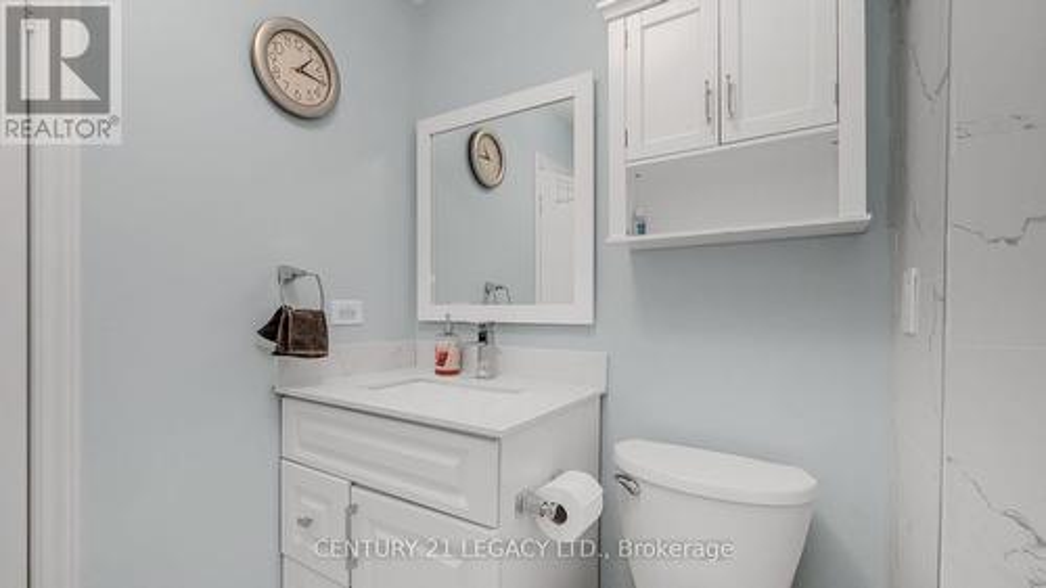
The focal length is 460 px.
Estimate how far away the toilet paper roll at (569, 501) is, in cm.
102.0
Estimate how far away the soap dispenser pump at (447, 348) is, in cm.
163.8
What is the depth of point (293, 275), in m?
1.409
